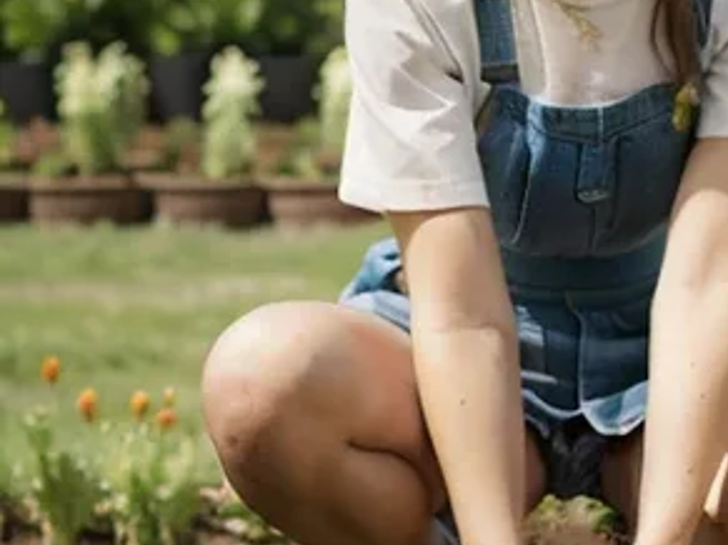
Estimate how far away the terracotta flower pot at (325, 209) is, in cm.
777.0
